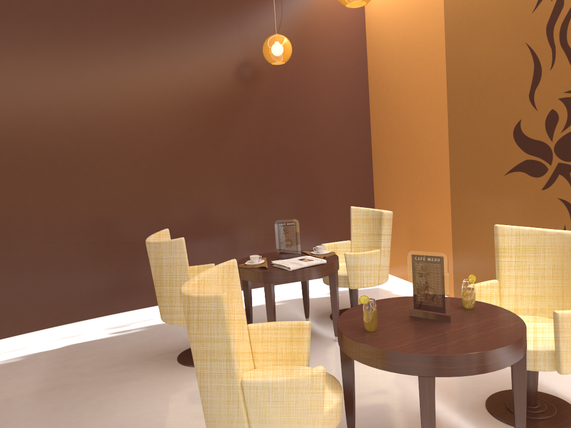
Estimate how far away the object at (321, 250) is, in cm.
431.2
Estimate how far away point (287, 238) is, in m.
4.20
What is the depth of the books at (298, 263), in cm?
394.8
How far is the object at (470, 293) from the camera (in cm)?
254.4
